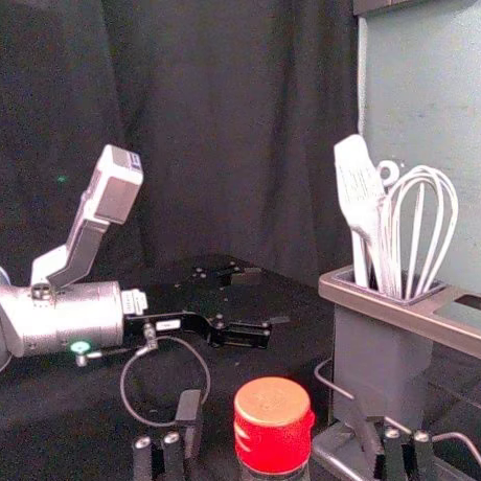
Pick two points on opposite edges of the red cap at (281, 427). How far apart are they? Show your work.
Physical size ≈ 3.0 cm
Edges: (233, 427), (313, 427)
Size in pixels = 313 - 233 = 80 px
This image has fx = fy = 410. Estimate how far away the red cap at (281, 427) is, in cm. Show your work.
Distance from the camera = focal length * physical size / size in pixels = 410 * 3.0 / 80 = 15.4 cm
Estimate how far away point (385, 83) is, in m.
0.834
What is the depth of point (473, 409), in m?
0.409
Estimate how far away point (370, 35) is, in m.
0.833
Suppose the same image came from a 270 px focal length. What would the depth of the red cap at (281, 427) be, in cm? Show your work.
Distance from the camera = focal length * physical size / size in pixels = 270 * 3.0 / 80 = 10.1 cm
